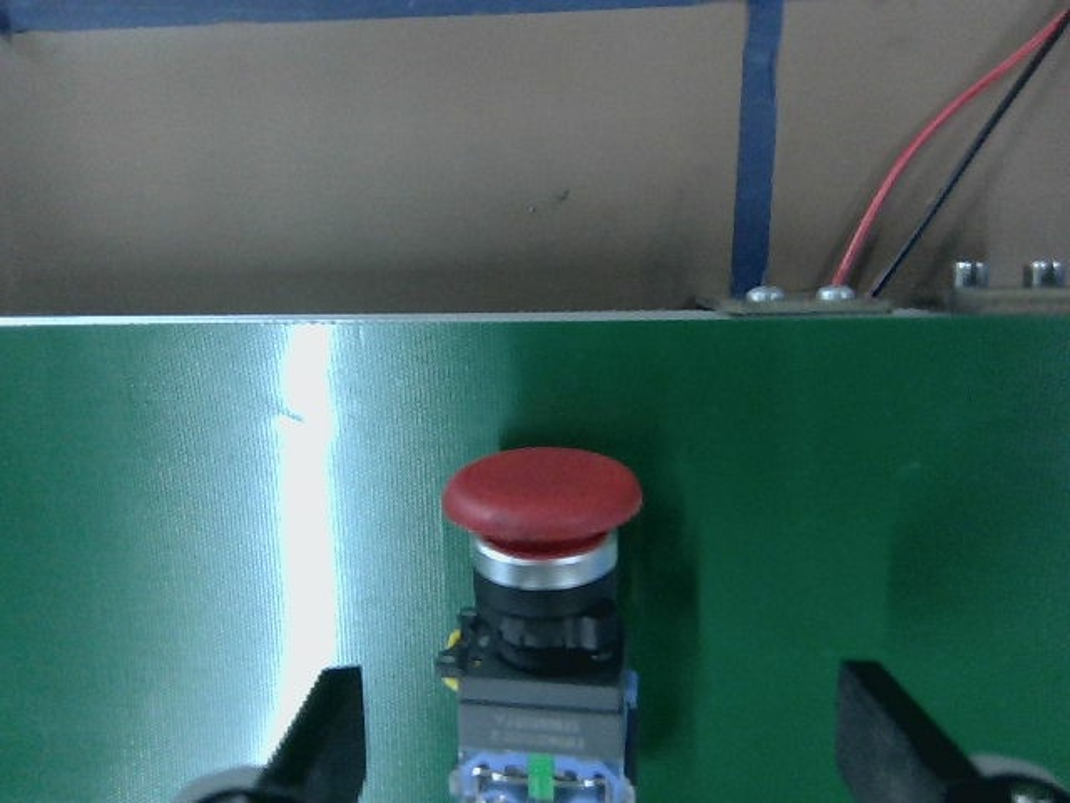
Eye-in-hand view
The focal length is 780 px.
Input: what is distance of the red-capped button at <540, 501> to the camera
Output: 14.9 centimetres
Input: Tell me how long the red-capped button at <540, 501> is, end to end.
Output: 3.9 centimetres
